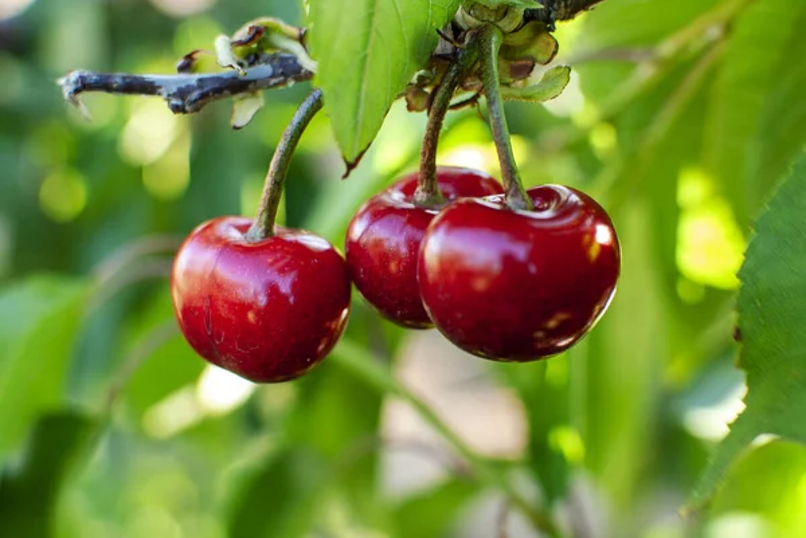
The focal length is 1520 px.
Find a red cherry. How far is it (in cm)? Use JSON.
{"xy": [520, 274], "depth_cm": 17.9}
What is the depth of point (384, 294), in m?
0.204
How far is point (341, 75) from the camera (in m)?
0.177
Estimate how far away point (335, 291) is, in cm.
20.6
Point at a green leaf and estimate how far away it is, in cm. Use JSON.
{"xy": [542, 87], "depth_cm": 20.0}
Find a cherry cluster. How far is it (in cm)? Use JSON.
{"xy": [406, 254], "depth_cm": 20.1}
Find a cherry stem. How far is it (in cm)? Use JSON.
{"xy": [500, 117], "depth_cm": 18.2}
